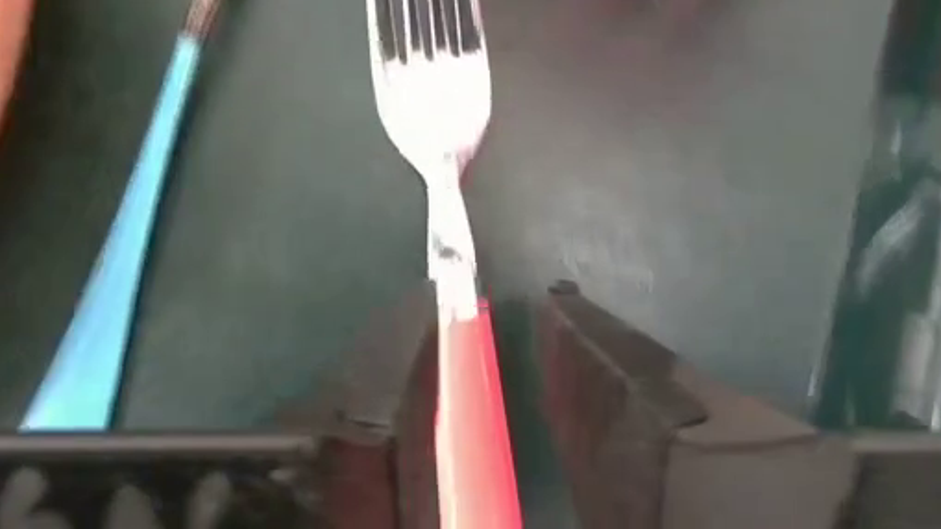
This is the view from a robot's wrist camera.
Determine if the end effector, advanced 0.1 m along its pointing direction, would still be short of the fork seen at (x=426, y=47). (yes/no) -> no
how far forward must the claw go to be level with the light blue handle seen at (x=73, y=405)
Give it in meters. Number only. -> 0.015
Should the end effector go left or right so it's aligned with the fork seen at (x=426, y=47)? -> left
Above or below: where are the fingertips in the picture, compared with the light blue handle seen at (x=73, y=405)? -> above
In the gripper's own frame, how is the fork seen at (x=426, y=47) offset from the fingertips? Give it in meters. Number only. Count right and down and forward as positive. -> (-0.012, -0.041, 0.052)
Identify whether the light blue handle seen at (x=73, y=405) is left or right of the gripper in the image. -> left
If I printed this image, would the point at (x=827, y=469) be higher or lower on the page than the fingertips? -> lower
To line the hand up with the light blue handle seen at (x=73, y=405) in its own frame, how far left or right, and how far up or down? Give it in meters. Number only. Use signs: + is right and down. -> (-0.093, 0.035)
